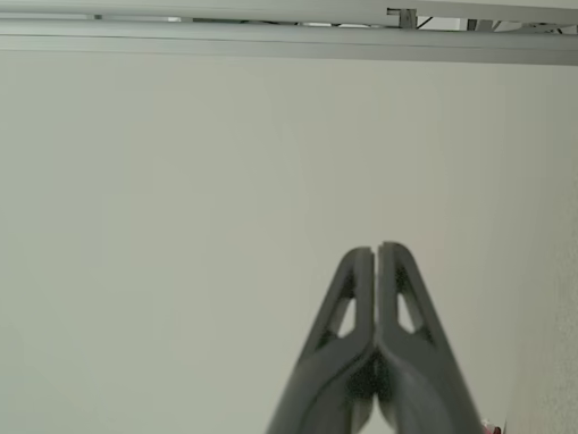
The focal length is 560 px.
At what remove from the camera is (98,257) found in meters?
0.90

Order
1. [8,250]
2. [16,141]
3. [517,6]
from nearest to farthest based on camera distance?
[517,6] < [16,141] < [8,250]

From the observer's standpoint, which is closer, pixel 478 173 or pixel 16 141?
pixel 478 173

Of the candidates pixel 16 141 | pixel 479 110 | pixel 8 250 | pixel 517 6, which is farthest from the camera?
pixel 8 250

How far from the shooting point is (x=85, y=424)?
1094mm

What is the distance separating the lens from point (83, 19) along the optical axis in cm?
72.3

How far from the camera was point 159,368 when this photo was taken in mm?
1003

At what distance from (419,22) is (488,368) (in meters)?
0.58

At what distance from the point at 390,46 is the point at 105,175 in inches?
17.07

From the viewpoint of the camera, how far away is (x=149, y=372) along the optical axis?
3.309 ft

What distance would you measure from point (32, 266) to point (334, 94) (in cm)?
54.5

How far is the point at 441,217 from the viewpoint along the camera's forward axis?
783 millimetres

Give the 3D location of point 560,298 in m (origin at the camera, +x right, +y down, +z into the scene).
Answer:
(0.199, 0.060, 0.388)

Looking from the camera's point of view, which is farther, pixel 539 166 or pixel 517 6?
pixel 539 166

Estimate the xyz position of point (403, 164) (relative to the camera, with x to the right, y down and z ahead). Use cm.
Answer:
(15.7, -7.3, 75.3)

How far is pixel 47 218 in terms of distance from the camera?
876 mm

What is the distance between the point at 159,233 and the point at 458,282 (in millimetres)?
454

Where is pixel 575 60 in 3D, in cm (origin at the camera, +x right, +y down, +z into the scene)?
(35.5, -19.6, 65.2)

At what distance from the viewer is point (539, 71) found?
0.66 m

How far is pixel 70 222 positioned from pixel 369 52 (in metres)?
0.50

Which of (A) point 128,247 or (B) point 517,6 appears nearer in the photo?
(B) point 517,6

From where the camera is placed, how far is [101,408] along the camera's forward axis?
1068 millimetres

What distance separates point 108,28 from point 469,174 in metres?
0.50
